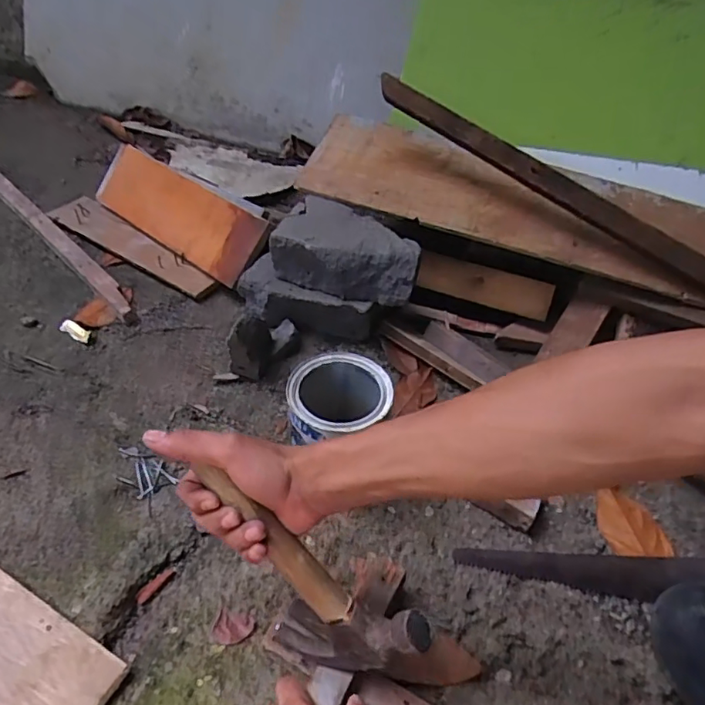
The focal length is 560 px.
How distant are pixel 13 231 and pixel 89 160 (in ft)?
0.823

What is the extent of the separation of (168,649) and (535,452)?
1.291 ft

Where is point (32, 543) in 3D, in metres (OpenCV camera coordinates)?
(-0.329, 0.196, 0.571)

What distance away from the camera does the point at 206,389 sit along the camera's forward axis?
72.6 centimetres

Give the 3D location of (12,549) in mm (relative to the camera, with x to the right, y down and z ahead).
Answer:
(-345, 200, 563)

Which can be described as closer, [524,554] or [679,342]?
[679,342]

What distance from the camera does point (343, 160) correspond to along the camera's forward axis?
0.822 m

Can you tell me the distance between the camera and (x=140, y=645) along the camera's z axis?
1.713 ft

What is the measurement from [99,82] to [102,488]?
0.908m

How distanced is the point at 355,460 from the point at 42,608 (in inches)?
13.76

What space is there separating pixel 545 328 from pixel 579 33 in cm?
53.4

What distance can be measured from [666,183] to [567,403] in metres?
0.696

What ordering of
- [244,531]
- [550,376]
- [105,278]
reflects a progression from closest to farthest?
[550,376] < [244,531] < [105,278]

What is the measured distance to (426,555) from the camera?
59.1 centimetres

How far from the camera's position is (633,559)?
1.986 feet

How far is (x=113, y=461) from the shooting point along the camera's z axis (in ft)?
2.120

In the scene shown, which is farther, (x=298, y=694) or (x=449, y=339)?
(x=449, y=339)

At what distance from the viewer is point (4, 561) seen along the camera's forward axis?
55.4 cm

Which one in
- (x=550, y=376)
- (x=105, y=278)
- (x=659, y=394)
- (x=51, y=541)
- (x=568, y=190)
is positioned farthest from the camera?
(x=105, y=278)

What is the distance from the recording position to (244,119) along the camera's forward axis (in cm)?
112.2

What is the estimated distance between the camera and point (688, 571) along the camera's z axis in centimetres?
59.7

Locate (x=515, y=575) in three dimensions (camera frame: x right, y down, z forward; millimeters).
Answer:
(172, 236, 591)
